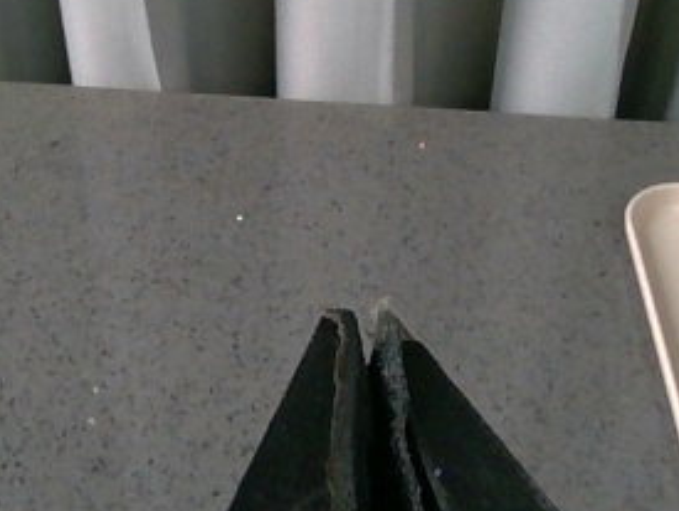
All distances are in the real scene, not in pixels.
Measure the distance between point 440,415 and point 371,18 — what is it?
1.589 ft

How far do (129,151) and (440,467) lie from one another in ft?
1.595

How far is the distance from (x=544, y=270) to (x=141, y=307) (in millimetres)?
189

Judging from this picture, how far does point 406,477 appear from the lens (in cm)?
8.0

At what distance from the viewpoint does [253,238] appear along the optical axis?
1.605ft

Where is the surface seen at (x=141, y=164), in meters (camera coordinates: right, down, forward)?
(-0.109, -0.050, 0.534)

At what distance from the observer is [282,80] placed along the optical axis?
1.948ft

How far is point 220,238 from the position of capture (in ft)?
1.602

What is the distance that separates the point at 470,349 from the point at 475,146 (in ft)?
0.519

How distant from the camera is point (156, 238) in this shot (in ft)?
1.596

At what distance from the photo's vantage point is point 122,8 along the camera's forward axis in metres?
0.545

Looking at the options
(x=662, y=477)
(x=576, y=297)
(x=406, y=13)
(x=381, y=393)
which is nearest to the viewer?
(x=381, y=393)

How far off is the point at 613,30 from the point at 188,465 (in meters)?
0.332

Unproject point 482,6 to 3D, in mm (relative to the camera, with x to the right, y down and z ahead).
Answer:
(84, -146, 571)

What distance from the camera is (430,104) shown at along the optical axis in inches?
23.92

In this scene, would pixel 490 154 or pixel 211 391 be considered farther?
pixel 490 154

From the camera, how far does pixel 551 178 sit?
53.8 centimetres

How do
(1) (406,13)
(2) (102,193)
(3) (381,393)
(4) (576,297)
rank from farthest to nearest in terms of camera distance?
(1) (406,13), (2) (102,193), (4) (576,297), (3) (381,393)

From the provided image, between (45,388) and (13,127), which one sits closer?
(45,388)

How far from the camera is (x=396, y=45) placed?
55.9 centimetres

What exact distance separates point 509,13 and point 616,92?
3.05 inches

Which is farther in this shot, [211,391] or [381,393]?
[211,391]

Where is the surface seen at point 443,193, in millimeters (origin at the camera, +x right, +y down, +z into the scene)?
(54, -33, 522)
